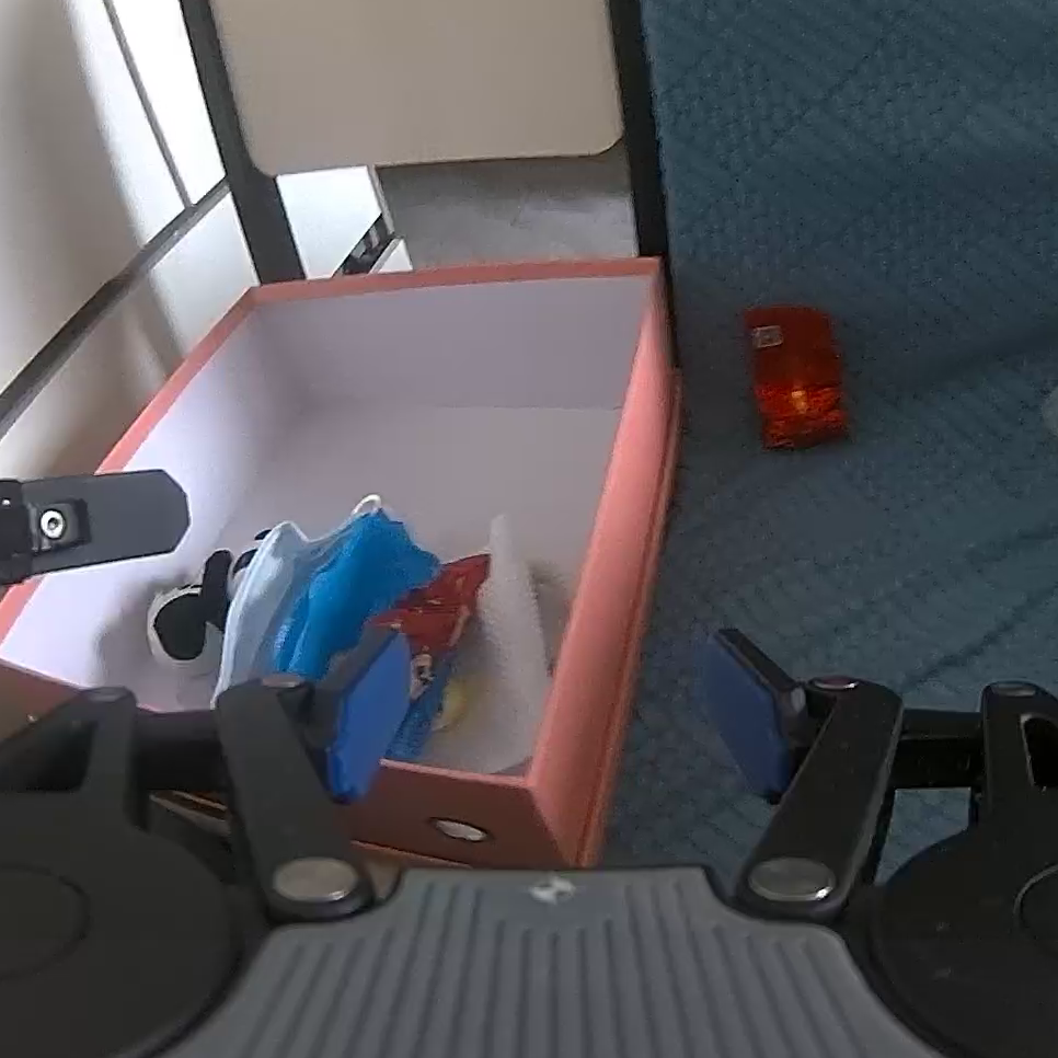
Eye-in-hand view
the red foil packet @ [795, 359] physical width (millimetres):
55
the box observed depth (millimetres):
562
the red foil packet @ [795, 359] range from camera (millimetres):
472
